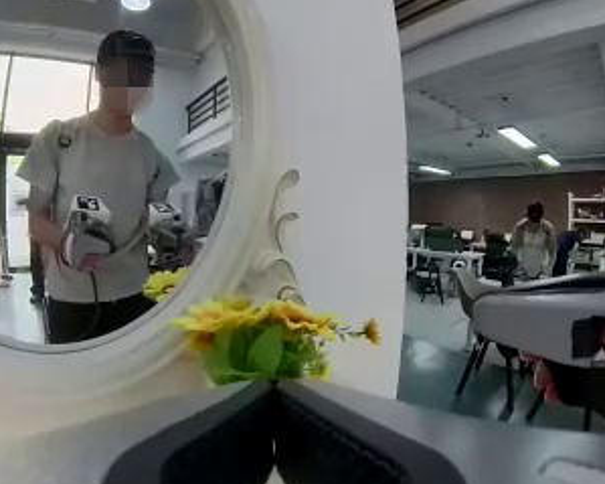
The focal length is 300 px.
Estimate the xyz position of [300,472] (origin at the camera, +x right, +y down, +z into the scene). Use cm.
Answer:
(0.1, 7.8, 9.0)

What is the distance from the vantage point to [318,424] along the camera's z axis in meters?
0.081

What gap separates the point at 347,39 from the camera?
0.529m

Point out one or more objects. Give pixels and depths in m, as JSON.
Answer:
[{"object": "sunflowers", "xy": [255, 333], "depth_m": 0.291}]

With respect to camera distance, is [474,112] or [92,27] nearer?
[92,27]

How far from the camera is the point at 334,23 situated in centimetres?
50.1

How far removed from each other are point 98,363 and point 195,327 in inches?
4.96

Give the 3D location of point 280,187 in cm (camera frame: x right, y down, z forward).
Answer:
(-3.1, -7.7, 42.0)

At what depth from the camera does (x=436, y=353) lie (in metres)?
2.556

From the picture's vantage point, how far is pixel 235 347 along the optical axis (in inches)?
11.24

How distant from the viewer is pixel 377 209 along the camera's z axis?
610 mm

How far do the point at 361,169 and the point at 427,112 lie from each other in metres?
3.625

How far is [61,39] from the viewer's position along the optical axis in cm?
25.9

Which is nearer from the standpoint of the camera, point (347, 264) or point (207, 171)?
point (207, 171)

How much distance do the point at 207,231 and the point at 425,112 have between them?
12.813 ft

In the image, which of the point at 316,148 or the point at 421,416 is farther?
the point at 316,148

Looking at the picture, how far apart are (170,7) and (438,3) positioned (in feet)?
10.356

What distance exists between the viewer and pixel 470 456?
5.9 cm
